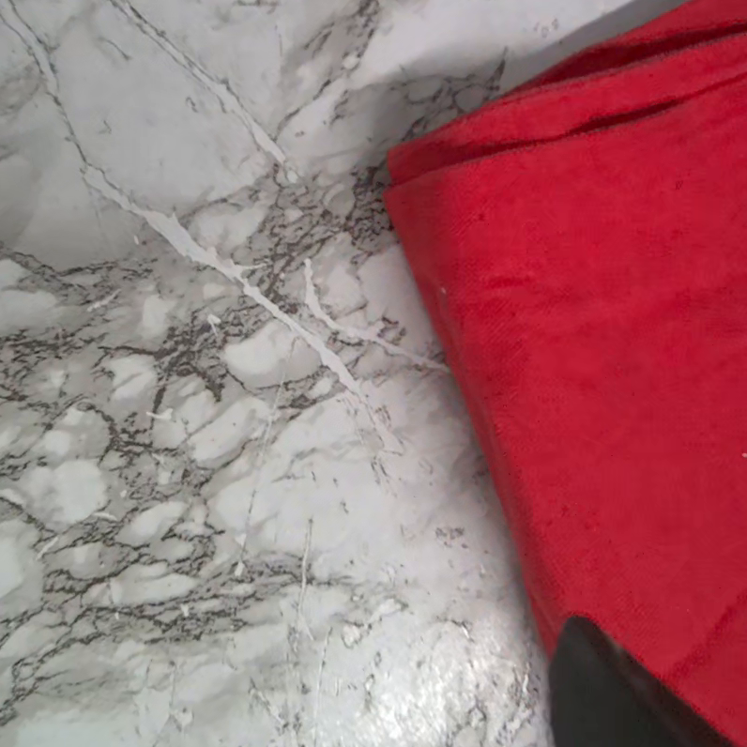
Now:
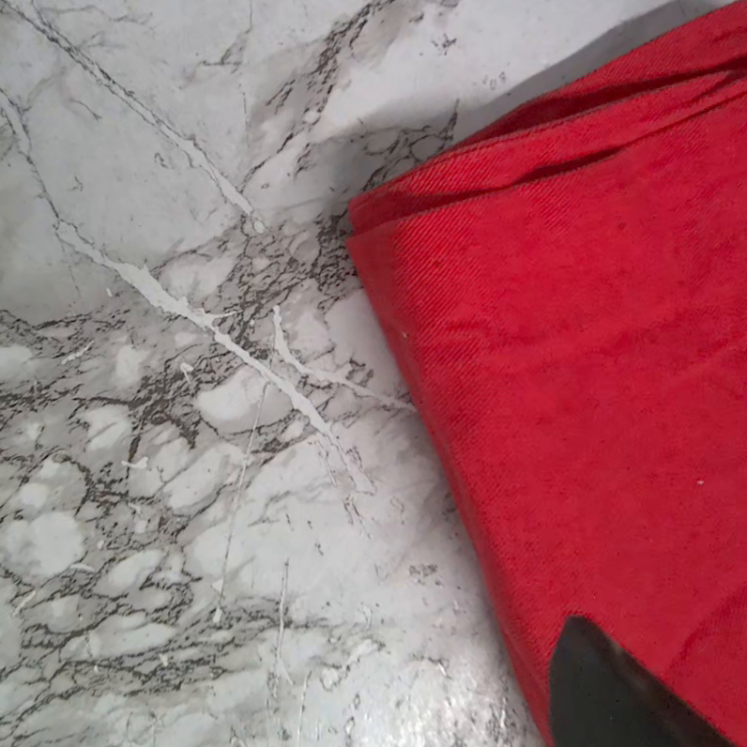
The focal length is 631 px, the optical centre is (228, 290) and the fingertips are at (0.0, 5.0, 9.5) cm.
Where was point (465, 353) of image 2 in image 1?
[507, 311]
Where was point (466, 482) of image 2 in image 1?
[501, 445]
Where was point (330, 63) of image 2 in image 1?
[372, 5]
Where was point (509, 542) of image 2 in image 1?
[543, 507]
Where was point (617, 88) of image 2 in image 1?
[679, 37]
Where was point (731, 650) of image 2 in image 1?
out of view
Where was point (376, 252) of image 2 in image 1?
[416, 204]
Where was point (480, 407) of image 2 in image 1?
[520, 368]
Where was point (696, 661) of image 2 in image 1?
[730, 638]
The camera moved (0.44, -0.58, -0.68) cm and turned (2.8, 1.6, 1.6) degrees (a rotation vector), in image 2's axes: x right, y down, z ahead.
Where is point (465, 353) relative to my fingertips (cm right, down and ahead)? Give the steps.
In image 1: (507, 311)
Lens distortion: small
Corrected for the turn = (507, 311) rotated by (-2.8, -1.6, -1.6) degrees = (488, 334)
Parallax in x = 488 - 465 = 23 px
Pixels from centre = 488 - 228 = 260 px
Depth = (focal length * move right - pixels from centre * move ahead) / parallax = (631 * 0.44 - 260 * (-0.68)) / 23 = (277.64 - (-176.8)) / 23 = 454.44 / 23 = 19.8 cm
Right of the camera: about 7.4 cm
Down from the camera: about 1.8 cm
From the fingertips = (right, down, depth) - fingertips = (7.4, 1.8, 19.8) - (0.0, 5.0, 9.5) = (7.4, -3.2, 10.3) cm
Would closing now pinch that exact spot? no
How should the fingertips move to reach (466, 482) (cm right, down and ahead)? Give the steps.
In image 1: (501, 445)
Lens distortion: small
Corrected for the turn = (501, 445) rotated by (-2.8, -1.6, -1.6) degrees = (488, 469)
Parallax in x = 488 - 466 = 22 px
Pixels from centre = 488 - 228 = 260 px
Depth = (focal length * move right - pixels from centre * move ahead) / parallax = (631 * 0.44 - 260 * (-0.68)) / 22 = (277.64 - (-176.8)) / 22 = 454.44 / 22 = 20.7 cm
Right of the camera: about 7.8 cm
Down from the camera: about 5.9 cm
From the fingertips = (right, down, depth) - fingertips = (7.8, 5.9, 20.7) - (0.0, 5.0, 9.5) = (7.8, 0.9, 11.2) cm
Would closing now pinch that exact spot? no
